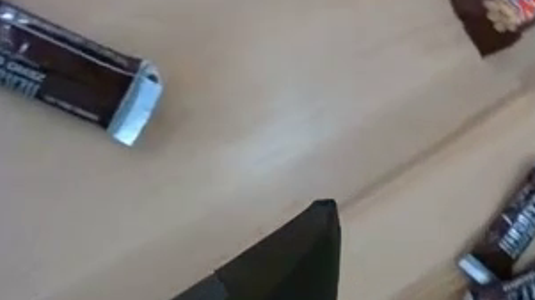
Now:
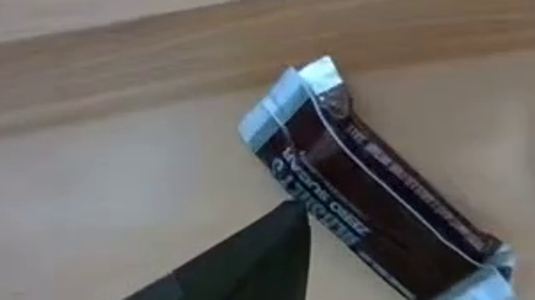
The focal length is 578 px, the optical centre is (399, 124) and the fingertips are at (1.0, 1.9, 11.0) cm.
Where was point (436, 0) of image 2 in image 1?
out of view
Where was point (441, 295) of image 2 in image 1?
[117, 110]
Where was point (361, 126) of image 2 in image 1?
[10, 6]
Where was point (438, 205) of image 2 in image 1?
[85, 42]
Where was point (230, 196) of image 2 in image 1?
out of view
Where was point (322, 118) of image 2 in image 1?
out of view
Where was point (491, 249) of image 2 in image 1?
[136, 64]
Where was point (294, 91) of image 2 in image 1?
out of view
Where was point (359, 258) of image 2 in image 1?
[44, 102]
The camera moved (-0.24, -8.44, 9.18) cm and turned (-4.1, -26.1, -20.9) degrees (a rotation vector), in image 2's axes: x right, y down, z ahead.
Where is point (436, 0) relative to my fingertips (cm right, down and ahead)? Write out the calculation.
Same point in image 1: out of view, so can't triangulate
Depth by eye ≈ 13.5 cm
Right of the camera = (x - centre x) × depth / focal length = (436 - 399) × 13.5 / 578 = 0.9 cm
Down from the camera = (y - centre y) × depth / focal length = (0 - 124) × 13.5 / 578 = -2.9 cm
From the fingertips = (right, down, depth) - fingertips = (0.9, -2.9, 13.5) - (1.0, 1.9, 11.0) = (-0.1, -4.8, 2.5) cm
Between the fingers? no
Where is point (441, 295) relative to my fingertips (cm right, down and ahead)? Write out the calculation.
Same point in image 1: (117, 110)
Lens distortion: small
Corrected for the turn = (117, 110) rotated by (4.1, 26.1, 20.9) degrees = (422, 26)
Shift in y = 26 - 295 = -269 px
Pixels from centre = 26 - 124 = -98 px
Depth = (focal length × move down - pixels from centre × move ahead) / shift = (578 × (-8.44) - (-98) × 9.18) / (-269) = (-4878.32 - (-899.64)) / (-269) = -3978.68 / (-269) = 14.8 cm
Right of the camera = (x - centre x) × depth / focal length = (441 - 399) × 14.8 / 578 = 1.1 cm
Down from the camera = (y - centre y) × depth / focal length = (295 - 124) × 14.8 / 578 = 4.4 cm
From the fingertips = (right, down, depth) - fingertips = (1.1, 4.4, 14.8) - (1.0, 1.9, 11.0) = (0.1, 2.5, 3.8) cm
Between the fingers? no
